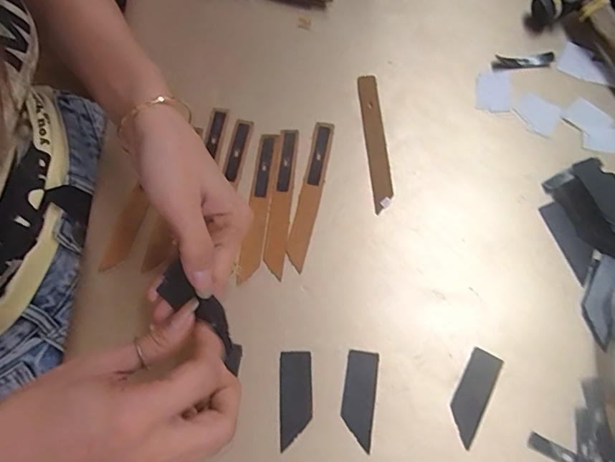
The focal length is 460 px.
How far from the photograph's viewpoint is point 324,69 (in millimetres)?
413

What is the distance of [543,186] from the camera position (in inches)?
14.63

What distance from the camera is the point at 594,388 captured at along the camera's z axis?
321mm

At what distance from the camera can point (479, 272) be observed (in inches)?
13.79

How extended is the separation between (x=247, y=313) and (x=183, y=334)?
7.3 cm

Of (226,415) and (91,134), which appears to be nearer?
(226,415)

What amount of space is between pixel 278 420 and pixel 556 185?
11.08 inches

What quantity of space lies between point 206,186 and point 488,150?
245 mm

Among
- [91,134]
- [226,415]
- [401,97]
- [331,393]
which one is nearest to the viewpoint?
[226,415]

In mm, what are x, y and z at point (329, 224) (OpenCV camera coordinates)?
(17, -5, 364)

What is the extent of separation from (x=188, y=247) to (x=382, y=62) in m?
0.254

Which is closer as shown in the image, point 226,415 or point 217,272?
point 226,415

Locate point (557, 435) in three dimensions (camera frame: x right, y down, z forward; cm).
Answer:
(17.2, 14.0, 31.4)

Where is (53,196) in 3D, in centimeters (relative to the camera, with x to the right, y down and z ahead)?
(-20.9, -2.8, 37.6)

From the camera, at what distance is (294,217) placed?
0.366 metres

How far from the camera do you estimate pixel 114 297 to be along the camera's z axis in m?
0.349

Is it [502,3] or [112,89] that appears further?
[502,3]

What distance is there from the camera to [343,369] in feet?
1.086

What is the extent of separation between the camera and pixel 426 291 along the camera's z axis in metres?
0.348

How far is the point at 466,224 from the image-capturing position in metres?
0.361

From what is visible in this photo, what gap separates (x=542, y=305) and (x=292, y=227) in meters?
0.199

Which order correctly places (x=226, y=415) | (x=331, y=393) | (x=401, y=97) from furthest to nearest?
(x=401, y=97)
(x=331, y=393)
(x=226, y=415)

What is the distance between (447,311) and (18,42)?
33.5 centimetres
